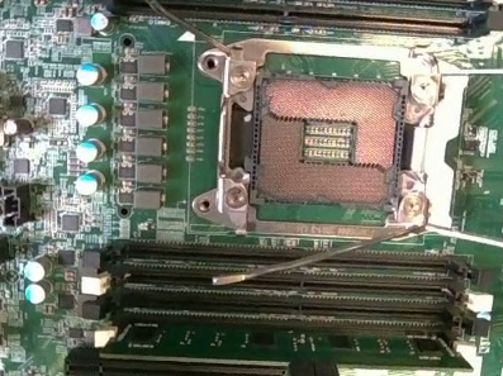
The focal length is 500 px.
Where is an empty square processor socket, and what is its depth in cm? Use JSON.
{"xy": [324, 143], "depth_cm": 19.9}
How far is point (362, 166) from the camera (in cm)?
20.0
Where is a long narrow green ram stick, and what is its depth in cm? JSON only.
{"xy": [284, 346], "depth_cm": 19.1}
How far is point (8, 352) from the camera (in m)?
0.209
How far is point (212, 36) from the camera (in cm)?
19.3
